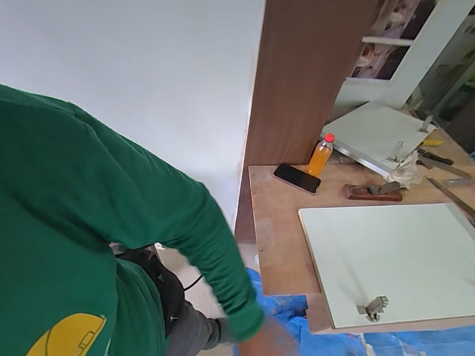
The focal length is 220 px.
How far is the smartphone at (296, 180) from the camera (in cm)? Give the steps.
Edges: (276, 168), (317, 187)
Physical size across the line of sight ≈ 17.2 cm
Size in pixels = √((317 - 276)² + (187 - 168)²) = 45 px
Depth = focal length × physical size / size in pixels = 220 × 17.2 / 45 = 84.1 cm
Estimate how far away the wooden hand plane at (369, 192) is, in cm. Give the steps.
Edges: (343, 191), (401, 191)
Physical size across the line of sight ≈ 20.2 cm
Size in pixels = 401 - 343 = 58 px
Depth = focal length × physical size / size in pixels = 220 × 20.2 / 58 = 76.6 cm
